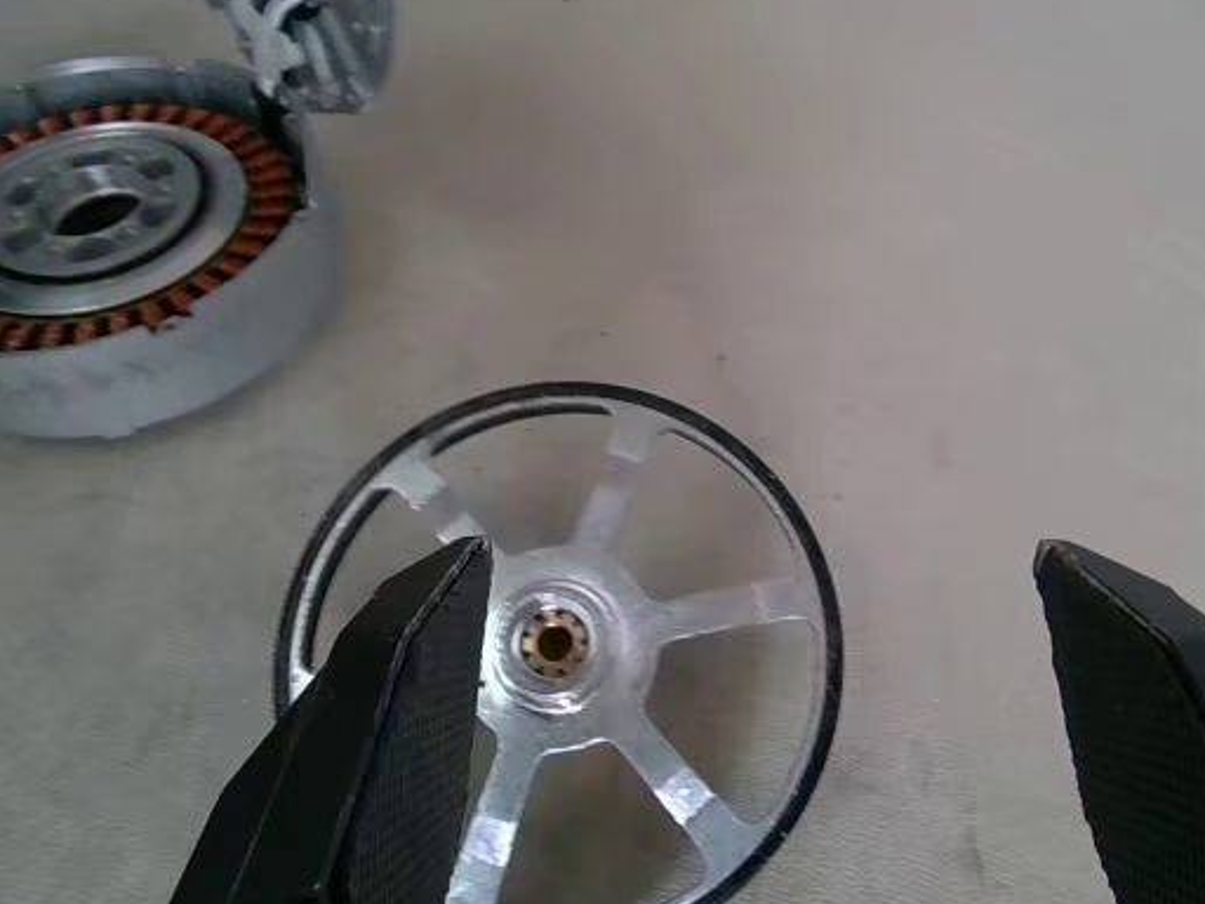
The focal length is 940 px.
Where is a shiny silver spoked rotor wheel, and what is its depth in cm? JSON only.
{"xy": [573, 646], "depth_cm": 13.9}
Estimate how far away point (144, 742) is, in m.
0.141
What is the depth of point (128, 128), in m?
0.196
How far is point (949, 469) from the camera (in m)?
0.182
